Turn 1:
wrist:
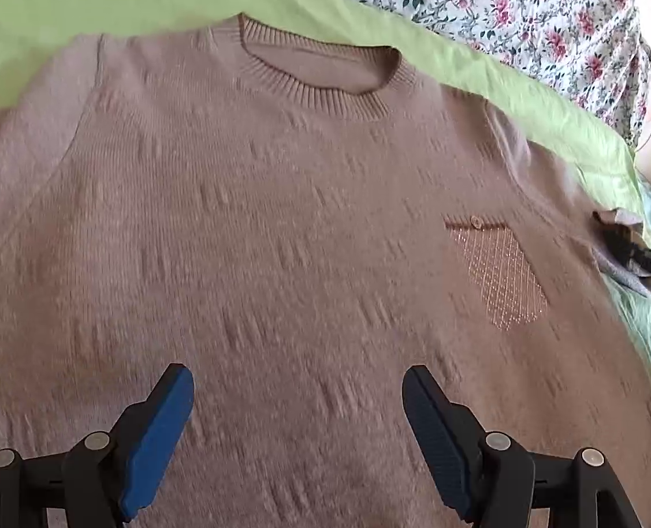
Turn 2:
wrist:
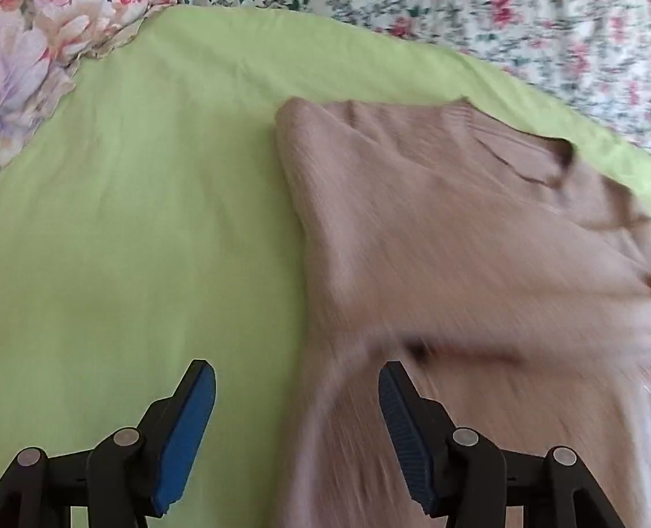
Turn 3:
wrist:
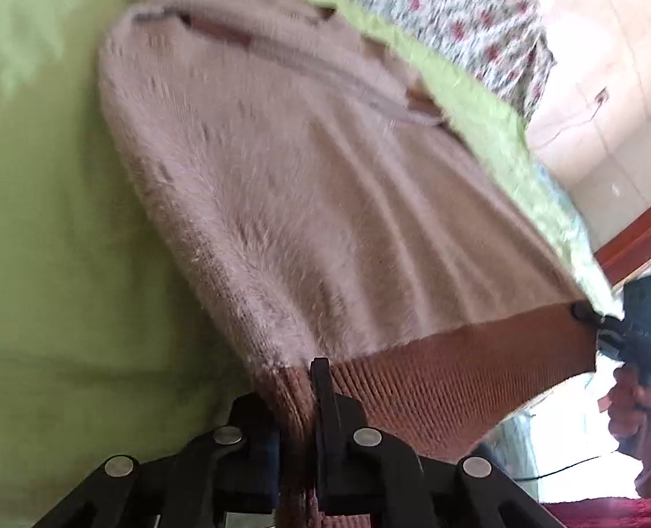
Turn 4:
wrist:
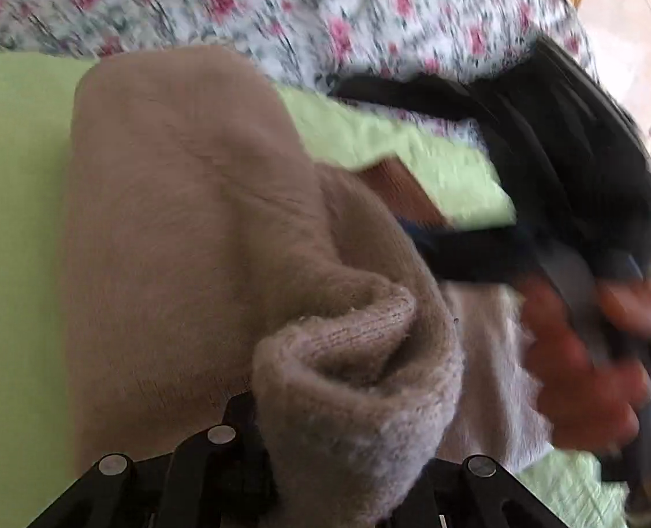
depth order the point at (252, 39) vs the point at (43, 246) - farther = The point at (252, 39).
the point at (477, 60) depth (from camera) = 43.0 centimeters.
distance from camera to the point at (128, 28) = 26.3 centimeters.
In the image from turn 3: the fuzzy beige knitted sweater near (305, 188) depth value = 19.9 centimeters.
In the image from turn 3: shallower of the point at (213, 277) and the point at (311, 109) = The point at (213, 277).
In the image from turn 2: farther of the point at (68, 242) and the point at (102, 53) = The point at (102, 53).
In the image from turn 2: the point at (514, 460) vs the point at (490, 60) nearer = The point at (514, 460).
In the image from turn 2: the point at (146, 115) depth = 23.1 centimeters.
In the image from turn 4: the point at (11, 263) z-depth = 15.0 centimeters.
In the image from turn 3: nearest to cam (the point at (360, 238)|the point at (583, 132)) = The point at (360, 238).
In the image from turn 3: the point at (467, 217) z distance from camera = 27.9 centimeters.
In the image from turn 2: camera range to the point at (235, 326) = 16.5 centimeters.
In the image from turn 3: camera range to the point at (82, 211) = 12.8 centimeters.
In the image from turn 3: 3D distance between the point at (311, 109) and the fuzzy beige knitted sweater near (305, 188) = 9.9 centimeters.
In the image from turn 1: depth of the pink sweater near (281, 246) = 17.2 centimeters.
